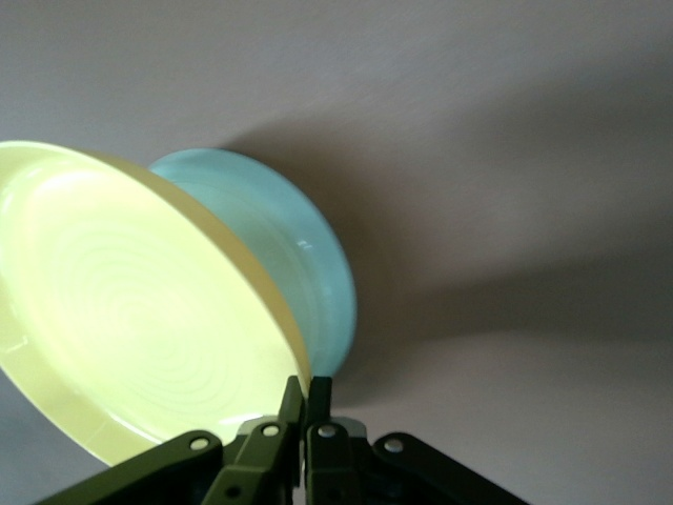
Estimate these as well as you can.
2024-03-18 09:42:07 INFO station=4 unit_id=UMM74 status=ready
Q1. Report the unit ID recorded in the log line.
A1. The unit ID is UMM74.

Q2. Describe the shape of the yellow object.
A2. It is round and shallow with a raised rim, like a plate.

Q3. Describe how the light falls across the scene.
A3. The yellow dish is brightly lit, while soft dark shadows fall across the grey surface to the right.

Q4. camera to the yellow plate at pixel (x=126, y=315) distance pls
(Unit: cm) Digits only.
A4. 19.2

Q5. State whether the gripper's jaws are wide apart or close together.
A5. Close together

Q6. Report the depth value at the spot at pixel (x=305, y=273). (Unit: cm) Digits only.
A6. 22.3

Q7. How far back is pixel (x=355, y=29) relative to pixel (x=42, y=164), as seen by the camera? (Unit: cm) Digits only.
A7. 2.4

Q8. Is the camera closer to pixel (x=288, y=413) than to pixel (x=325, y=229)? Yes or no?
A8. yes

